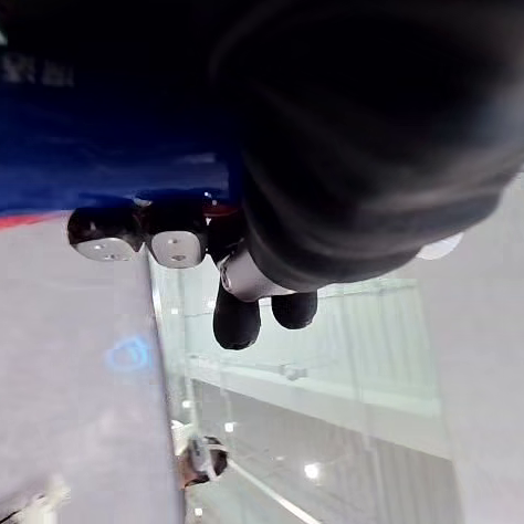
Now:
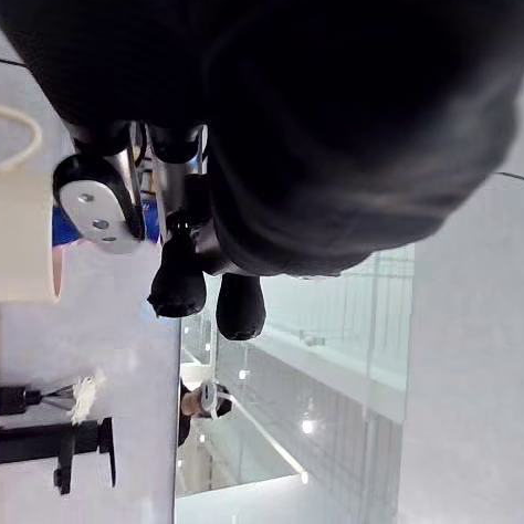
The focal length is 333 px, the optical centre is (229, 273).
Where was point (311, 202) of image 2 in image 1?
on the gripper
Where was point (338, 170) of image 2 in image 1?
on the gripper
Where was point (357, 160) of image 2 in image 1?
on the gripper
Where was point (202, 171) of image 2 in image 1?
moved
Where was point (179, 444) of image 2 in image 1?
out of view
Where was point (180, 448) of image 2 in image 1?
out of view
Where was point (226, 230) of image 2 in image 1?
on the gripper
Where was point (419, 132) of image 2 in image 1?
on the gripper
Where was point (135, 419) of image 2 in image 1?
out of view
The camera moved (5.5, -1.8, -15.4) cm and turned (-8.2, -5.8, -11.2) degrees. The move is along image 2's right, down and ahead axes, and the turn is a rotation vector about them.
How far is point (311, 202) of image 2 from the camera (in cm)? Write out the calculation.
Match in image 1: it moves with the camera, so can't triangulate
Estimated depth ≈ 5.8 cm
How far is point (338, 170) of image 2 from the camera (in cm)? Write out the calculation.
Match in image 1: it moves with the camera, so can't triangulate
Estimated depth ≈ 5.3 cm
